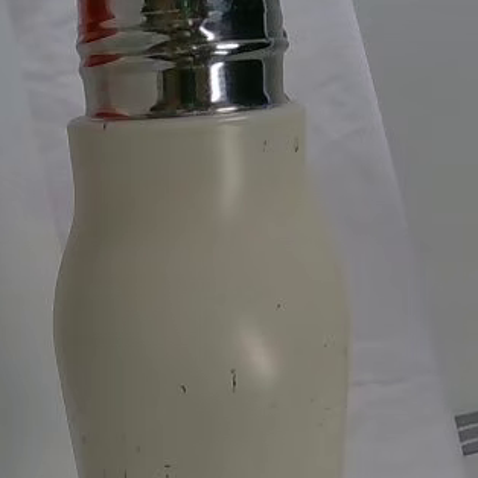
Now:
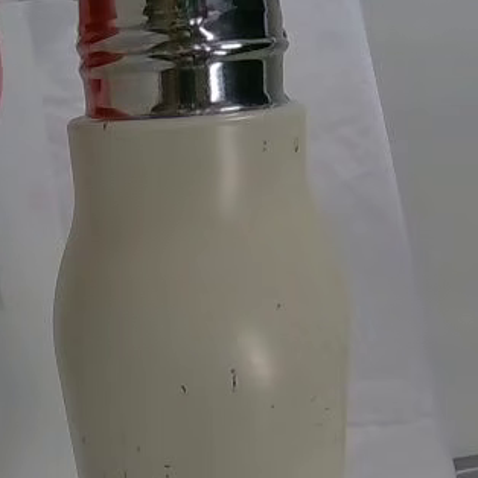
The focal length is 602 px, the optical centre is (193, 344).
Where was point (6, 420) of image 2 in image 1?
[1, 393]
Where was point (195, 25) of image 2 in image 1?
moved
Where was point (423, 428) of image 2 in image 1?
[423, 385]
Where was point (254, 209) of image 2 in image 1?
moved
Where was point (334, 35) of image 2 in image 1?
out of view
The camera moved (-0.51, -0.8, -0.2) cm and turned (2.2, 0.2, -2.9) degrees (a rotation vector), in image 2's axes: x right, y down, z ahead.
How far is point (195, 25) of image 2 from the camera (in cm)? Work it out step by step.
Same point in image 1: it moved, so can't triangulate
Depth by eye ~ 10.4 cm
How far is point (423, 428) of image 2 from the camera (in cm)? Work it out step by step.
Same point in image 1: (423, 385)
Lens distortion: small
Without the rotation = (423, 385) rotated by (-2.2, -0.2, 2.9) degrees = (418, 420)
Parallax in y = 420 - 428 = -8 px, too small to triangulate
Depth by eye ~ 53.9 cm
